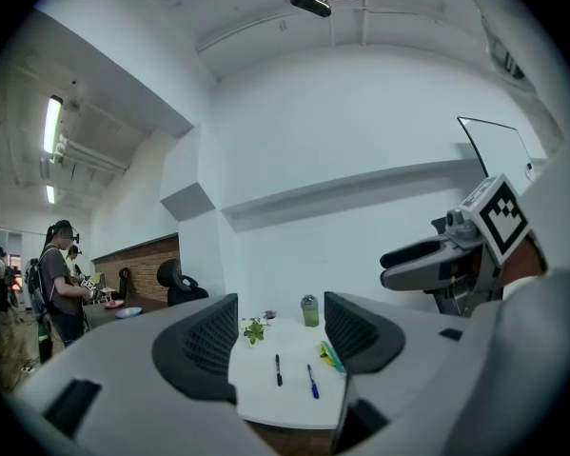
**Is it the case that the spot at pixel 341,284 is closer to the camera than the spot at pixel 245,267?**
Yes.

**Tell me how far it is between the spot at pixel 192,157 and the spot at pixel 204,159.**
It comes to 7.7 cm.

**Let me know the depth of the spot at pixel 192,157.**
Approximately 76.6 cm.

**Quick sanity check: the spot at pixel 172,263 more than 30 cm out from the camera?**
Yes.

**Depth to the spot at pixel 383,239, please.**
77.2 cm.

